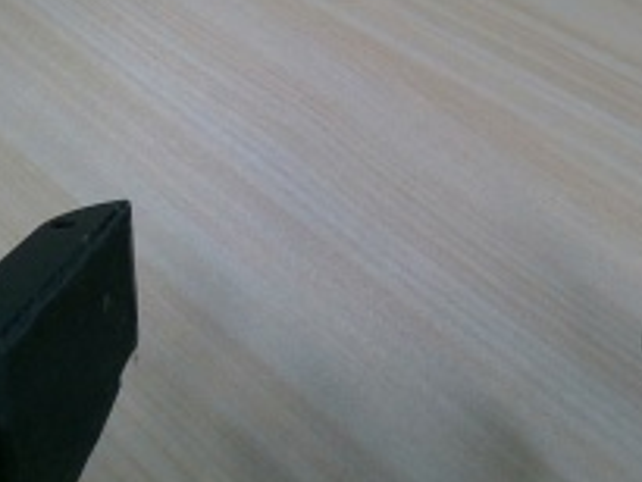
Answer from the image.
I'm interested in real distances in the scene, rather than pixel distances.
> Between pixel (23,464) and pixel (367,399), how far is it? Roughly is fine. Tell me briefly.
Estimated: 0.08 m.
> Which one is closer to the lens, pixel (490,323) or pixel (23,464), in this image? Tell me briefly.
Going with pixel (23,464).
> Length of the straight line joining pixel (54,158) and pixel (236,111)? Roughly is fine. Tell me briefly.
Close to 0.04 m.
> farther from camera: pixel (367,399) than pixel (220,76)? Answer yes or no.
no
